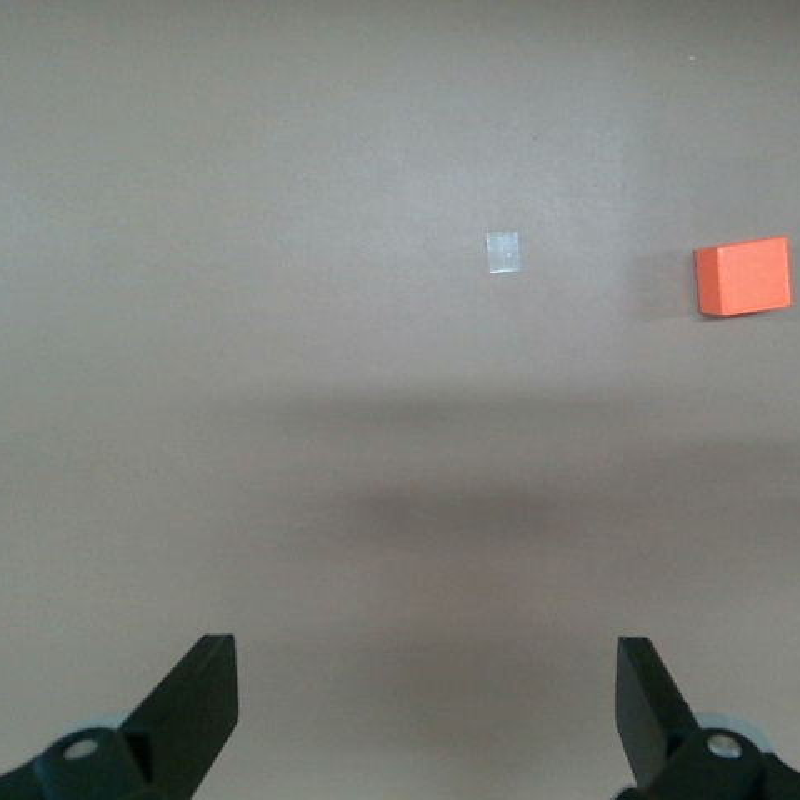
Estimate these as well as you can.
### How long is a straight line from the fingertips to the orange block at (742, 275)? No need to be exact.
The distance separating the orange block at (742, 275) from the fingertips is 39 centimetres.

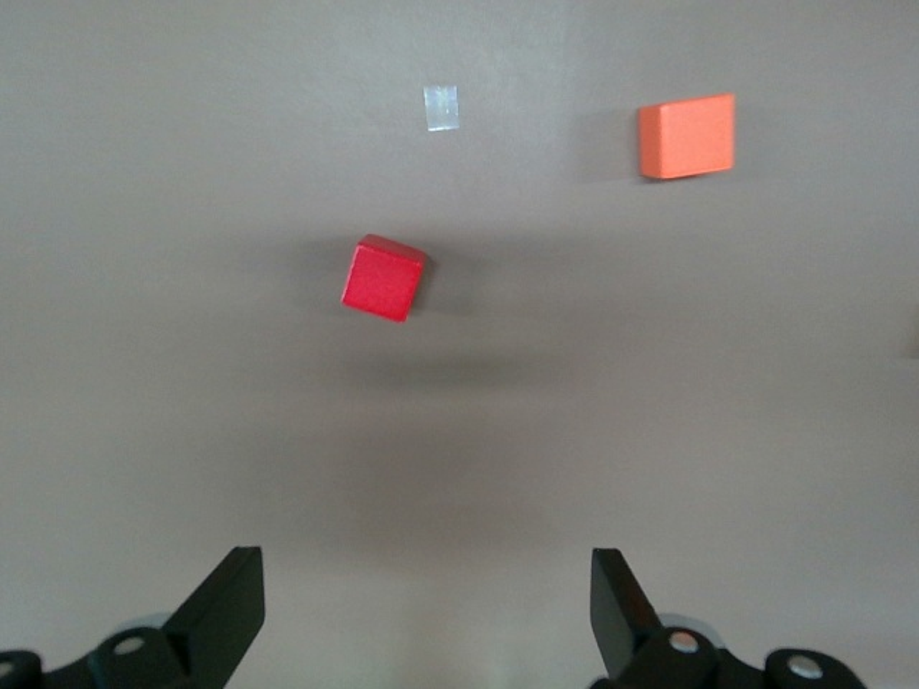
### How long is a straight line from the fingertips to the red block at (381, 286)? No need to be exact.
The distance separating the red block at (381, 286) from the fingertips is 27 centimetres.

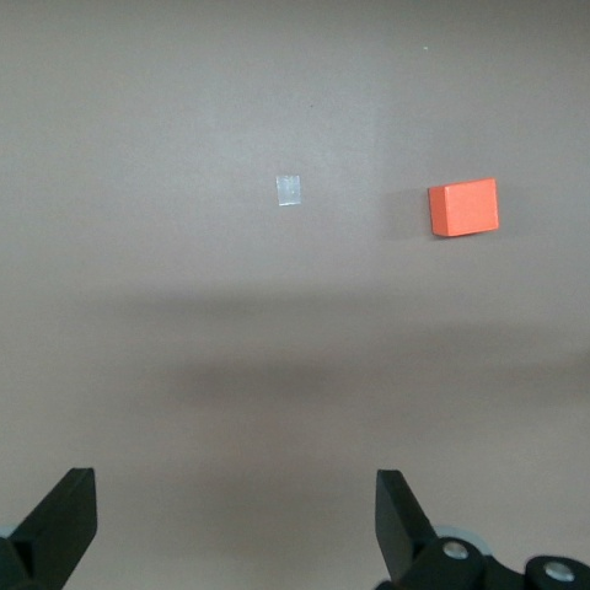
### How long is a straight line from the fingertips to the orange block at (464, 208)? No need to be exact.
The distance separating the orange block at (464, 208) from the fingertips is 39 centimetres.

